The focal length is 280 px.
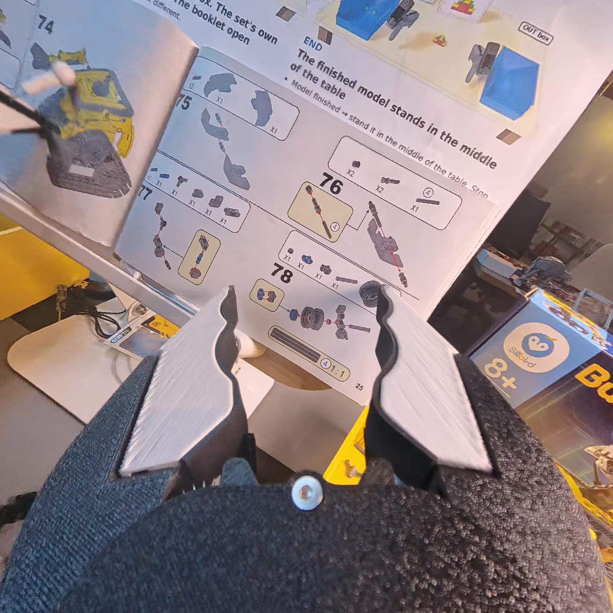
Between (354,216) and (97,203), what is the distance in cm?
15.5

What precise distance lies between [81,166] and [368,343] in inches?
7.74

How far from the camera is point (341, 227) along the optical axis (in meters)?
0.152

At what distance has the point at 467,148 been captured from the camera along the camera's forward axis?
5.47 inches

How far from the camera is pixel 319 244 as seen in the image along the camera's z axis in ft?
0.501

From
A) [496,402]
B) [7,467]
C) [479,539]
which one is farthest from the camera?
[7,467]

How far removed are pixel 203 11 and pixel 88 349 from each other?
0.300 meters

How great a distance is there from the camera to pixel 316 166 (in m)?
0.154

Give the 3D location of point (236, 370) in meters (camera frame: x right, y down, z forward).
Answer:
(-0.082, 0.076, 0.329)

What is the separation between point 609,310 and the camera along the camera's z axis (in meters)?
1.247

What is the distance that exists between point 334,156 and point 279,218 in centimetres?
4.4

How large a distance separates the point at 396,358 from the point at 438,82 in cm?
14.3

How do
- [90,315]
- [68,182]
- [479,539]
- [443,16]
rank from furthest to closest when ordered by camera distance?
[90,315]
[68,182]
[443,16]
[479,539]

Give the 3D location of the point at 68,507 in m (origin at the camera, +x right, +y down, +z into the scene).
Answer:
(-0.045, 0.038, 0.052)

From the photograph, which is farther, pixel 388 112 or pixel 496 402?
pixel 388 112

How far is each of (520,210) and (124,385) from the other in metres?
2.364

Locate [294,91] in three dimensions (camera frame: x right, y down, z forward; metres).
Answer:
(-0.006, -0.119, 0.157)

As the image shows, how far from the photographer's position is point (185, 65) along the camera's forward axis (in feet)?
0.538

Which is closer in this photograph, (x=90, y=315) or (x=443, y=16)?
(x=443, y=16)

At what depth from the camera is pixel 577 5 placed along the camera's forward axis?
0.128 m

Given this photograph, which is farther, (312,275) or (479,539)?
(312,275)

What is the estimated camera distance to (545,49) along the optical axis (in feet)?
0.430

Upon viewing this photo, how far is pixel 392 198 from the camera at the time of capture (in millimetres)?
146
